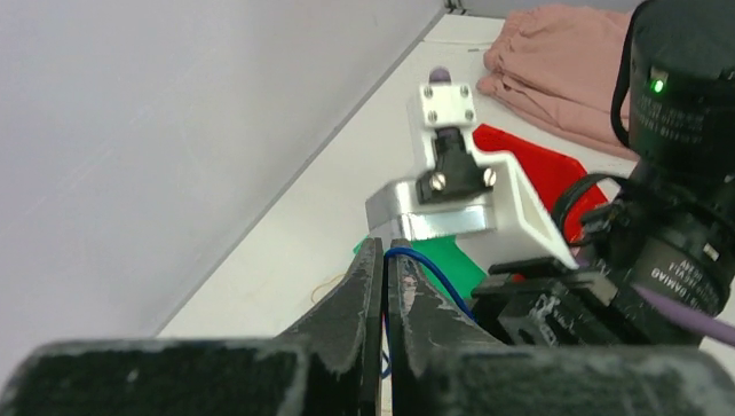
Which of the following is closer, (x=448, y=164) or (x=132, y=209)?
(x=448, y=164)

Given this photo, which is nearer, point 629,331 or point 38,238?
point 629,331

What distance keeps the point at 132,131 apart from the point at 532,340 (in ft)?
1.937

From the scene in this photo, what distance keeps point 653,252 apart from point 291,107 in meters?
0.680

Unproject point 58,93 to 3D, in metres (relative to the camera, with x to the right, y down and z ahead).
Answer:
(-0.337, -0.126, 0.551)

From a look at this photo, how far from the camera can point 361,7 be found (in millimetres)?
845

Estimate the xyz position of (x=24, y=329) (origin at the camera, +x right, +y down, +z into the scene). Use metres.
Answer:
(-0.399, 0.140, 0.601)

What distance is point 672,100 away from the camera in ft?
0.522

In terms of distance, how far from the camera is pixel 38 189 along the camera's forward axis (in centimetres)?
56.6

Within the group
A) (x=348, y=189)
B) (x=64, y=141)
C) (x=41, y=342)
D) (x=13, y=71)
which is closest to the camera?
(x=13, y=71)

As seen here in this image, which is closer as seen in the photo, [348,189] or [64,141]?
[64,141]

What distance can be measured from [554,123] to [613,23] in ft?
0.708

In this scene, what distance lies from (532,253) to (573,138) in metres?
0.541

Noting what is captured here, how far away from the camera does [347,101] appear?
888 mm

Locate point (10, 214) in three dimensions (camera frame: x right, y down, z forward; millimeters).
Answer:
(-386, 7, 555)

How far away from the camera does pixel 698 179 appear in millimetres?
181

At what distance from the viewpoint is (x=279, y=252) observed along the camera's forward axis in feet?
2.389

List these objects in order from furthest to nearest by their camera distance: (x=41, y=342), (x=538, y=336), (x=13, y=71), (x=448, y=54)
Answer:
(x=448, y=54) → (x=41, y=342) → (x=13, y=71) → (x=538, y=336)

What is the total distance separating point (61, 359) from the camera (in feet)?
0.113

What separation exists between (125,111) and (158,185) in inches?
4.20

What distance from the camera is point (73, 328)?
2.116 feet

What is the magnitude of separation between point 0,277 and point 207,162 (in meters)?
0.272

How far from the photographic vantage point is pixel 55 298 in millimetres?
616
